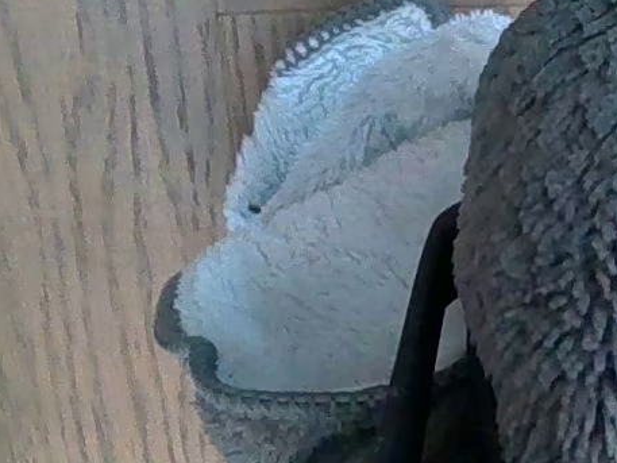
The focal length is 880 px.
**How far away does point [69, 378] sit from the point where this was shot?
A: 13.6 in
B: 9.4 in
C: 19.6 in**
B

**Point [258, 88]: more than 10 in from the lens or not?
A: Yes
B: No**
B

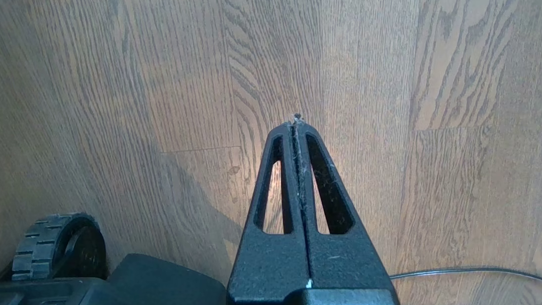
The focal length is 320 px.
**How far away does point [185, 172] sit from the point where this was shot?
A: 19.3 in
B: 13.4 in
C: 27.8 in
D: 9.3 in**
A

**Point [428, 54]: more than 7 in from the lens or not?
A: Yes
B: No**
A

